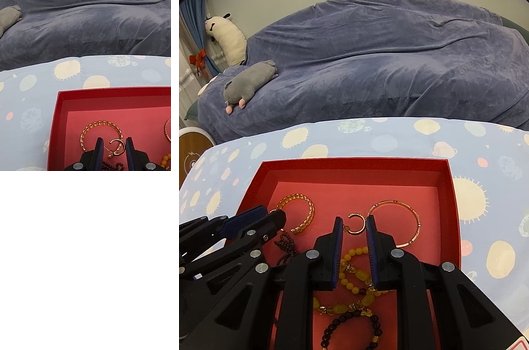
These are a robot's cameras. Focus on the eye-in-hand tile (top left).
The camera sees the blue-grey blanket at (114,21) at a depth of 63.0 cm.
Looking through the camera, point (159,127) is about 16.7 cm away.
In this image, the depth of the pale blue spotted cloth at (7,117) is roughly 22.6 cm.
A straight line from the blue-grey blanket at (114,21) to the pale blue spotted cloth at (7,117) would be 64.0 cm long.
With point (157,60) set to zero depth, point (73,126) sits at -9.0 cm.
